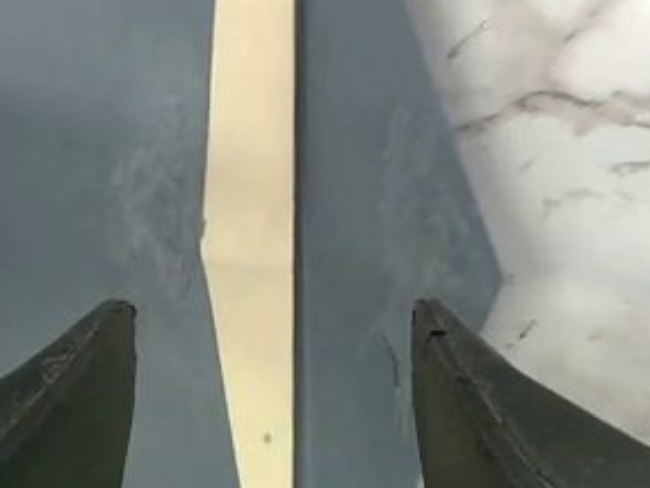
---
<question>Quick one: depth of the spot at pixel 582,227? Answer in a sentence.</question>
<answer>In camera coordinates, the spot at pixel 582,227 has a depth of 0.220 m.</answer>
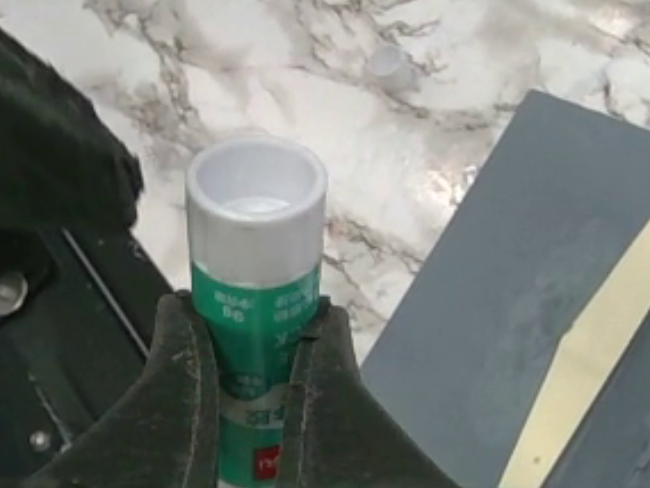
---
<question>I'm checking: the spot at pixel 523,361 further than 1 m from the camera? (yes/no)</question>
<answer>no</answer>
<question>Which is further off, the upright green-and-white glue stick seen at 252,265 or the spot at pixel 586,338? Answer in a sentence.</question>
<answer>Of the upright green-and-white glue stick seen at 252,265 and the spot at pixel 586,338, the camera is farther from the spot at pixel 586,338.</answer>
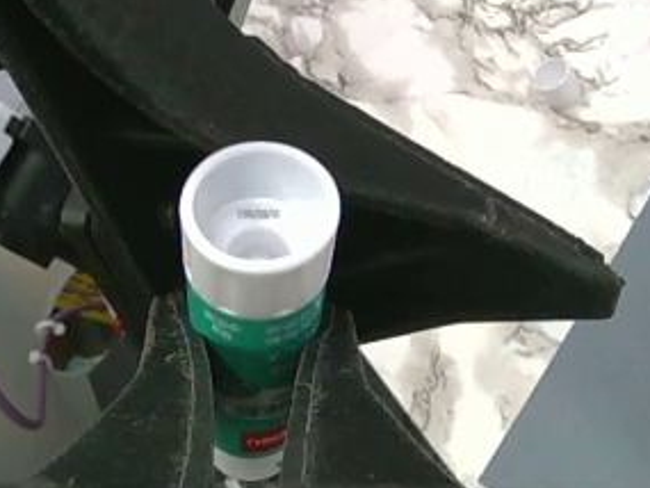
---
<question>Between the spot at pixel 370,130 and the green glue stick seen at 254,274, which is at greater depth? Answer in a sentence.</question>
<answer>Ranking the spot at pixel 370,130 and the green glue stick seen at 254,274 by depth, the farther comes out as the spot at pixel 370,130.</answer>
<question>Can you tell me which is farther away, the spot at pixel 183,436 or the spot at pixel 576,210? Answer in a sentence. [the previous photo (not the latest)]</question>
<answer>Between the spot at pixel 183,436 and the spot at pixel 576,210, the more distant from the lens is the spot at pixel 576,210.</answer>
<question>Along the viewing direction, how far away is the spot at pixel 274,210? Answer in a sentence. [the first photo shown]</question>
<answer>Measured from the camera, the spot at pixel 274,210 is 0.240 m away.</answer>
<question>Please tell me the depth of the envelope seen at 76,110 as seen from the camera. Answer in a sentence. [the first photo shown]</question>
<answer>The camera sees the envelope seen at 76,110 at a depth of 0.248 m.</answer>
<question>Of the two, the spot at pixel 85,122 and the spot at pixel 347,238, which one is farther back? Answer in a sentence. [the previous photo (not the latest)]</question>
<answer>Comparing how far the spot at pixel 85,122 and the spot at pixel 347,238 are from the camera, the farther is the spot at pixel 347,238.</answer>
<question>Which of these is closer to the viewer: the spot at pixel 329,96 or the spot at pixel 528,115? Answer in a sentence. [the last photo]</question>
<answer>Looking at the spot at pixel 329,96 and the spot at pixel 528,115, the camera sits closer to the spot at pixel 329,96.</answer>
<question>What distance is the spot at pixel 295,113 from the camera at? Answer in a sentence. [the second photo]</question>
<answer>The estimated depth of the spot at pixel 295,113 from the camera is 0.532 m.</answer>
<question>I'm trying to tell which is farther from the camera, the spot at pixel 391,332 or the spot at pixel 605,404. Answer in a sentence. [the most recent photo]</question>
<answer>Comparing how far the spot at pixel 391,332 and the spot at pixel 605,404 are from the camera, the farther is the spot at pixel 605,404.</answer>
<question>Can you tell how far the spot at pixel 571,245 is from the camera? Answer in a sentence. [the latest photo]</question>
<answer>The spot at pixel 571,245 sits 0.152 m from the camera.</answer>
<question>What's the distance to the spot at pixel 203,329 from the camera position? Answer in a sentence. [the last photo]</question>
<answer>The spot at pixel 203,329 appears at a camera distance of 0.121 m.</answer>
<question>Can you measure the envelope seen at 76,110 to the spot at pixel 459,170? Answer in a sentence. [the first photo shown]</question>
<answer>The distance separating the envelope seen at 76,110 and the spot at pixel 459,170 is roughly 0.107 m.</answer>
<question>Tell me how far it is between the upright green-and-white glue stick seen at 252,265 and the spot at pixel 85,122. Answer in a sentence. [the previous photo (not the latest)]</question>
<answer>The upright green-and-white glue stick seen at 252,265 and the spot at pixel 85,122 are 0.034 m apart.</answer>
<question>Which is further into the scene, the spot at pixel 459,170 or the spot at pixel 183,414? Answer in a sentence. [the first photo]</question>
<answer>Looking at the spot at pixel 459,170 and the spot at pixel 183,414, the one further back is the spot at pixel 183,414.</answer>
